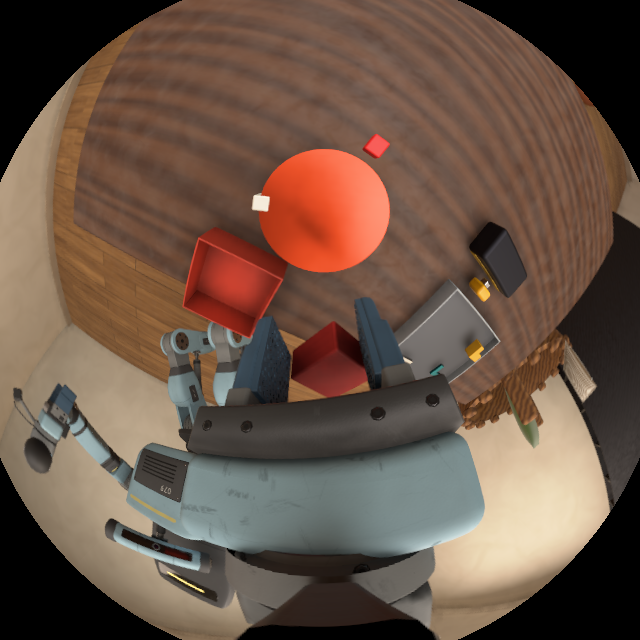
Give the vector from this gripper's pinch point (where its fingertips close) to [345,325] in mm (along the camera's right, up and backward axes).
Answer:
(48, -4, -261)

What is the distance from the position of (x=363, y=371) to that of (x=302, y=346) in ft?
0.144

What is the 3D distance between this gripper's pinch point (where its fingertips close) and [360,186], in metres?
0.142

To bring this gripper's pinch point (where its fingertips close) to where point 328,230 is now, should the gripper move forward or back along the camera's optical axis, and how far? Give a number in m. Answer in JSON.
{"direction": "forward", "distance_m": 0.065}

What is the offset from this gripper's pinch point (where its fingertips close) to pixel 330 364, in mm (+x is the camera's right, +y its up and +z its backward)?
(6, -19, 11)

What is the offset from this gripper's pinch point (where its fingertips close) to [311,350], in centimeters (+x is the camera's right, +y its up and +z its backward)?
(-0.5, -1.2, 0.2)

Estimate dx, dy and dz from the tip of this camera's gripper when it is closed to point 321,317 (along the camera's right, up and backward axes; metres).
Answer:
(0.003, 0.011, -0.249)

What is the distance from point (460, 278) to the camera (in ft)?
1.060

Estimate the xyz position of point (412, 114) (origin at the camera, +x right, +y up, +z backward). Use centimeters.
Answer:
(12.3, 27.3, -16.3)

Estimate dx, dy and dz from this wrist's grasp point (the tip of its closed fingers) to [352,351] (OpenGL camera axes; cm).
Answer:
(2.0, -1.2, 0.7)

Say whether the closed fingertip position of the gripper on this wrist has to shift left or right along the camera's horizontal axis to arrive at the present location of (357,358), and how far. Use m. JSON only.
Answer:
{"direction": "right", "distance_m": 0.023}

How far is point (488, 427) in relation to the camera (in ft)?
5.529

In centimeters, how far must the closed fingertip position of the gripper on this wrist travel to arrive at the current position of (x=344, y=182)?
14.1

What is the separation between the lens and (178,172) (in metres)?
0.205

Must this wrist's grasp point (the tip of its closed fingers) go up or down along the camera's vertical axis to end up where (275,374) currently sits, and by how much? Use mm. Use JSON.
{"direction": "down", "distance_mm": 22}

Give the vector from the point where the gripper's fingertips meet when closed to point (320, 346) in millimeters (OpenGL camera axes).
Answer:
(1, -9, 6)

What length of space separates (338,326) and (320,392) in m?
0.048

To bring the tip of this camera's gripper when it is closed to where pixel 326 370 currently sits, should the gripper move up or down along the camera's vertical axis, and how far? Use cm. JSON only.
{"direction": "down", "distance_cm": 2.3}

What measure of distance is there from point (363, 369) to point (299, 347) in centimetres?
4.6

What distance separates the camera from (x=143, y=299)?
4.086ft
